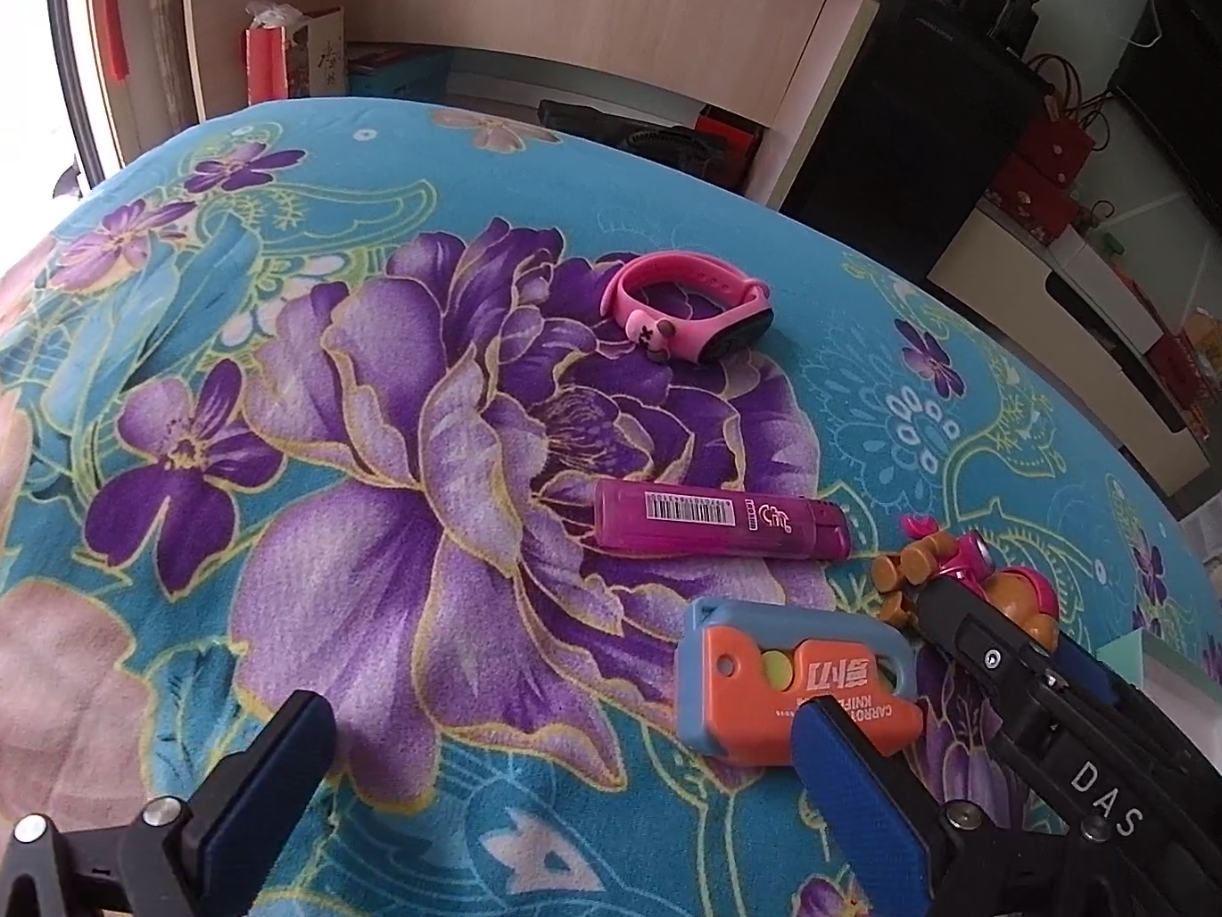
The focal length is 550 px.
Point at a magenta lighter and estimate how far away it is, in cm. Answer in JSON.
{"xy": [635, 516], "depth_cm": 14.5}
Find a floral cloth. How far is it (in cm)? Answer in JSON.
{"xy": [293, 419], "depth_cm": 14.7}
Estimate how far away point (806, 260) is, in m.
0.233
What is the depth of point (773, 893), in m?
0.112
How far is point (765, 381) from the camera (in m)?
0.190
